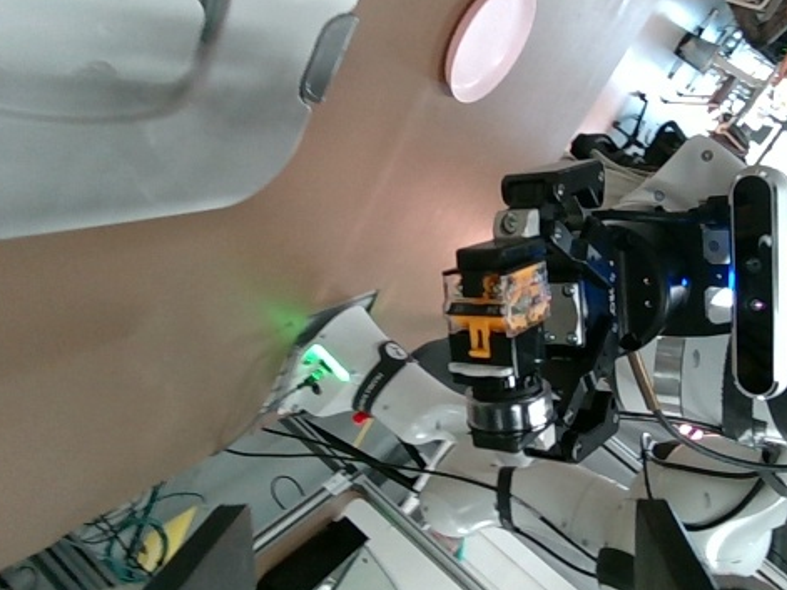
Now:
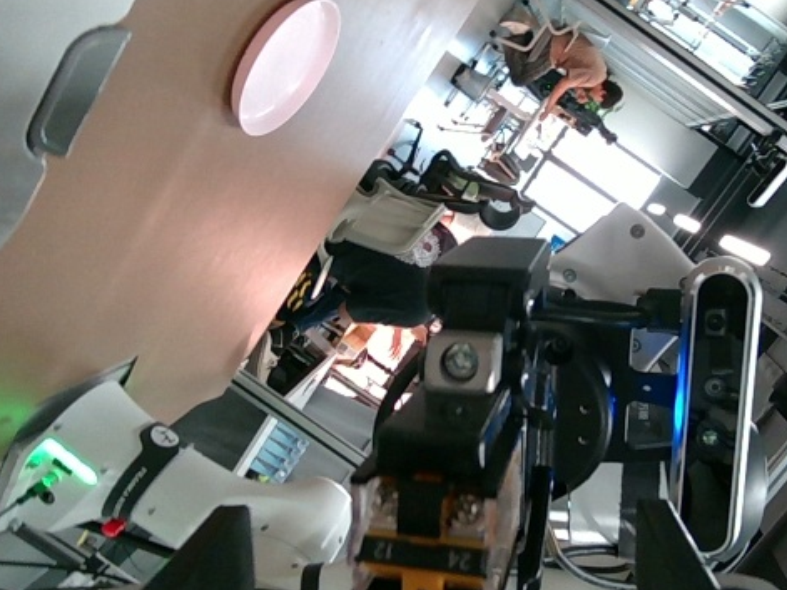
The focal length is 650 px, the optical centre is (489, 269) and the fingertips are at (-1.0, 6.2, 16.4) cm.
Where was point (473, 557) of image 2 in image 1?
[499, 308]
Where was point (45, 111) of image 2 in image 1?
[309, 73]
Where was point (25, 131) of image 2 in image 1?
[299, 84]
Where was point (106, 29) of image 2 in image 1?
[343, 16]
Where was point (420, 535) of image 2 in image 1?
[474, 297]
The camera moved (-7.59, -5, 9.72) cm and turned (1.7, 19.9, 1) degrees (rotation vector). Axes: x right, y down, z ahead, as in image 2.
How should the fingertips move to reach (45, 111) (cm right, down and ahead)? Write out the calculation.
Match in image 1: (309, 73)
Lens distortion: small
Without the rotation = (309, 73) rotated by (-1.7, -19.9, -1) degrees = (27, 66)
Disparity in y = 66 − 111 = -45 px
Pixels from centre = 66 − 269 = -203 px
Depth = (focal length × move down − pixels from centre × move ahead) / disparity = (650 × (-5) − (-203) × 9.72) / (-45) = (-3250 − (-1973.16)) / (-45) = -1276.84 / (-45) = 28.4 cm
Right of the camera ≈ -19.7 cm
Down from the camera ≈ -7.0 cm
From the fingertips = (right, down, depth) − fingertips = (-19.7, -7.0, 28.4) − (-1.0, 6.2, 16.4) = (-18.7, -13.2, 12.0) cm
Is that point where the fingertips would close? no
